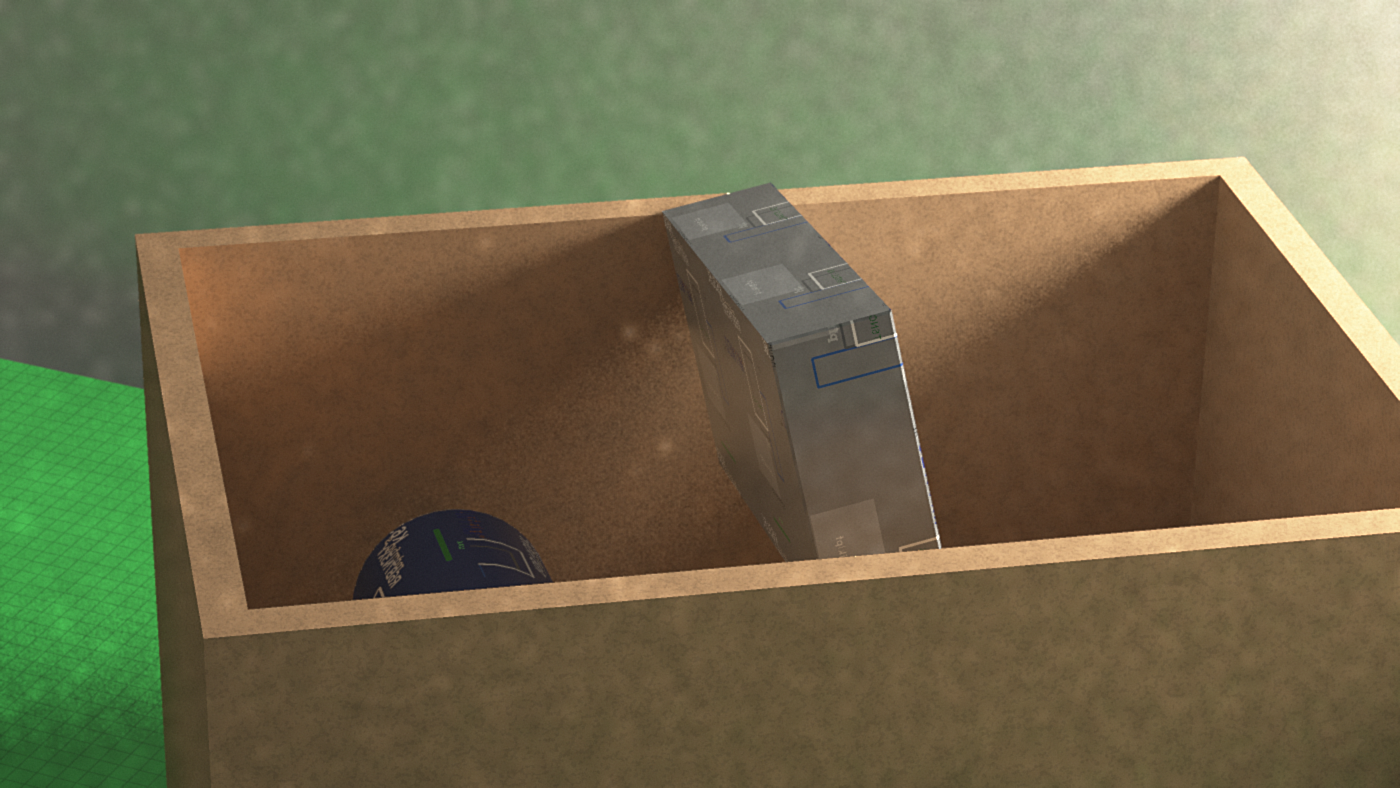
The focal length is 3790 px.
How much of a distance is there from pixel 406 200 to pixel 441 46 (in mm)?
76

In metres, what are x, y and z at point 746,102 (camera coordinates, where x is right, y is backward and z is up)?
(0.019, -1.531, 0.118)

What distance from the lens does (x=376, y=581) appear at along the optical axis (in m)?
1.219

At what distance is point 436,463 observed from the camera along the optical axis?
1285mm

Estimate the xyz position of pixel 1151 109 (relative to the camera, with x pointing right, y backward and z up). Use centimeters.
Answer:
(17.4, -146.3, 11.0)

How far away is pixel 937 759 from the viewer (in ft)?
3.539

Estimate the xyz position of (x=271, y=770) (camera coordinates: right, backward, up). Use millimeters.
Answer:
(-117, -1036, -103)

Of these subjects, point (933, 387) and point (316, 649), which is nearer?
point (316, 649)

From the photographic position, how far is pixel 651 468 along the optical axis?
1.303 meters

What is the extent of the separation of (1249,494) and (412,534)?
287mm

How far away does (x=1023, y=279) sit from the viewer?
1298 mm

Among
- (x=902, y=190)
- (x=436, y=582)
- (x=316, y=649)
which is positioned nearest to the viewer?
(x=316, y=649)

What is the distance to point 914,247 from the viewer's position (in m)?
1.284

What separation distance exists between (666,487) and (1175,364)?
184mm

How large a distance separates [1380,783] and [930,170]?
1.506 ft

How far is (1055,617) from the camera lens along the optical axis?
3.493 ft

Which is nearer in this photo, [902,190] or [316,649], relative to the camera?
[316,649]

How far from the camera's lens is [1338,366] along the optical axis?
119.7cm

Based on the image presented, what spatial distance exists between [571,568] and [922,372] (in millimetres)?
139

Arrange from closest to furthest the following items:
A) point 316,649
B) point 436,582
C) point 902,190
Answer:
1. point 316,649
2. point 436,582
3. point 902,190

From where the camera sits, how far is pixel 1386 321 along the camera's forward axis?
146.2 centimetres

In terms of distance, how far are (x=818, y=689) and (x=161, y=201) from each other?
68.4 cm

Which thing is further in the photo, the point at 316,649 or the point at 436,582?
the point at 436,582
